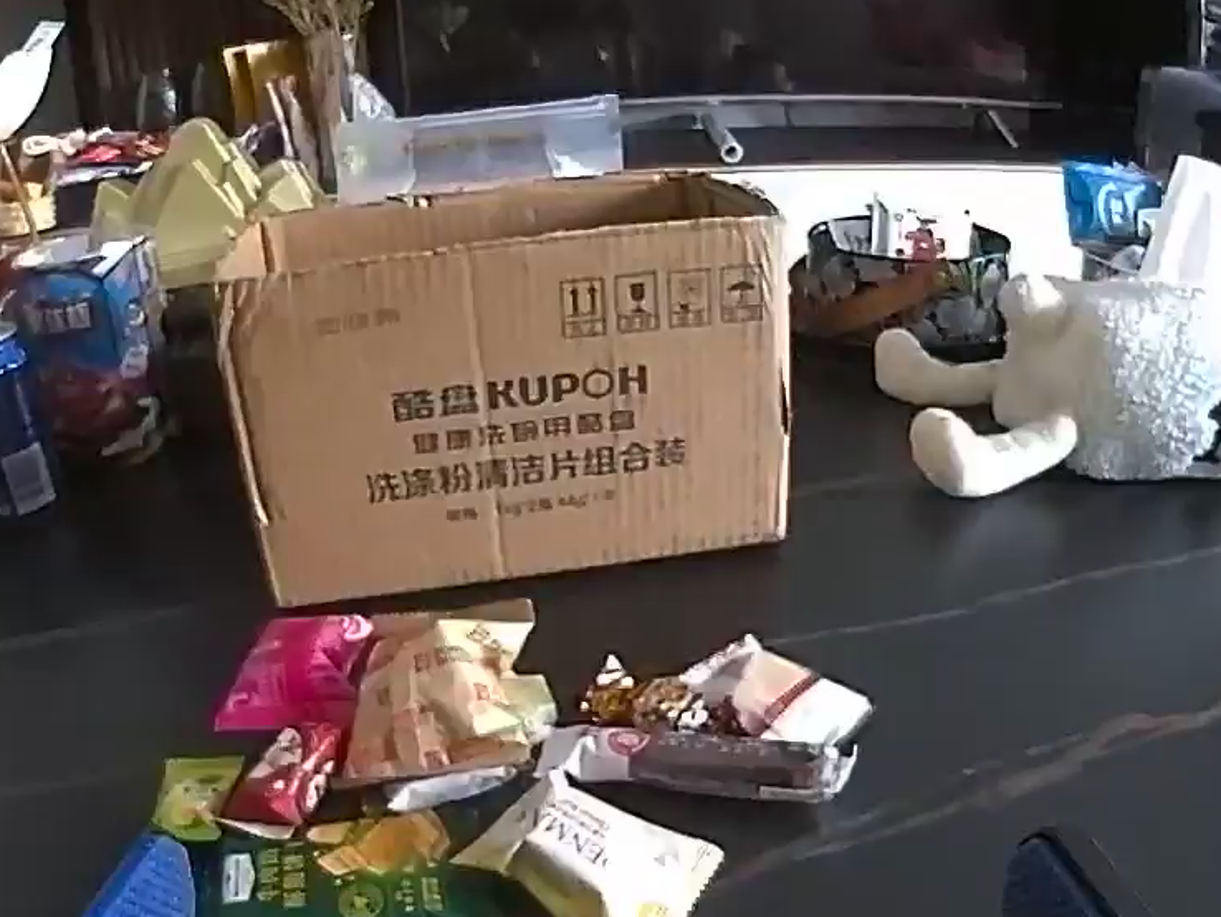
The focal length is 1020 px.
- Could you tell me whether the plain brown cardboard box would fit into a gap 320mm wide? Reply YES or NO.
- YES
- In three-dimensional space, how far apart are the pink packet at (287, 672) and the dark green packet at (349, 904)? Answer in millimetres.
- about 106mm
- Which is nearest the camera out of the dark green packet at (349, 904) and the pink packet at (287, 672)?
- the dark green packet
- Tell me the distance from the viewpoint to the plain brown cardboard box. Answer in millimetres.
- about 409mm
